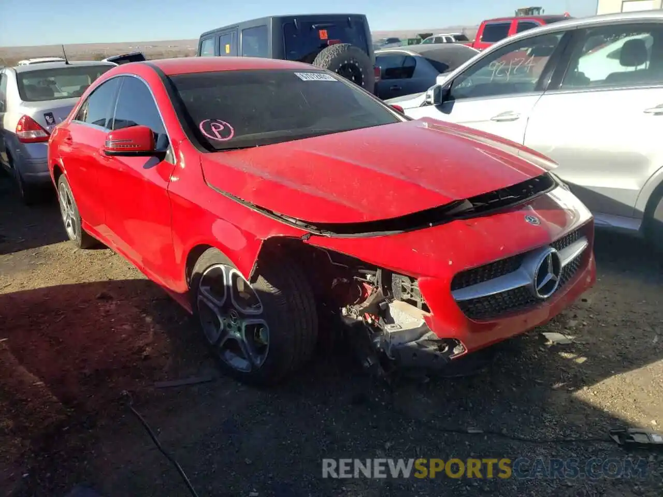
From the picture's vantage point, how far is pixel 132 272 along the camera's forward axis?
4531 mm

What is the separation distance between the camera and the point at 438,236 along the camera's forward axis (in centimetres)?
225

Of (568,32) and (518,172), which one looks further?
(568,32)

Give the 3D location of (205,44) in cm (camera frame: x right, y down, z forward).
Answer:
(-226, -366, 971)

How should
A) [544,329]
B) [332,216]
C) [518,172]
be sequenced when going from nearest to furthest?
[332,216], [518,172], [544,329]

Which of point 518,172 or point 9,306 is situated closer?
point 518,172

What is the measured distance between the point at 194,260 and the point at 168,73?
1.28 m

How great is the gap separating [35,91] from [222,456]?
5.98 meters

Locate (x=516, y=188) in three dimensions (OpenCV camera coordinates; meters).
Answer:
(0.90, -0.29, 2.63)

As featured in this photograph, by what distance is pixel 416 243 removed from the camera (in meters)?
2.22

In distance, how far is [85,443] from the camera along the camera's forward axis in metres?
2.54

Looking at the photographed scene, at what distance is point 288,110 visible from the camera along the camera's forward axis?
3406 mm

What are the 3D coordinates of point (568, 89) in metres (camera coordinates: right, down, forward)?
(1.79, -1.21, 4.11)

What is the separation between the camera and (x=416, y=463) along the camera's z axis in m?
2.33

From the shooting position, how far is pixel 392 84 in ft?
30.5

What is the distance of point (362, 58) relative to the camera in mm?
7281

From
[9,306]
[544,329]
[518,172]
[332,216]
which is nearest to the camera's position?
[332,216]

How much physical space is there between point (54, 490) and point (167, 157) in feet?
5.67

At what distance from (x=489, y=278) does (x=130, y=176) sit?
2.26m

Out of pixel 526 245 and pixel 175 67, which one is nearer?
pixel 526 245

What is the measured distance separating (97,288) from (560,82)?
3931 mm

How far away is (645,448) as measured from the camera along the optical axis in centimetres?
230

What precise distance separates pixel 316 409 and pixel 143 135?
69.5 inches
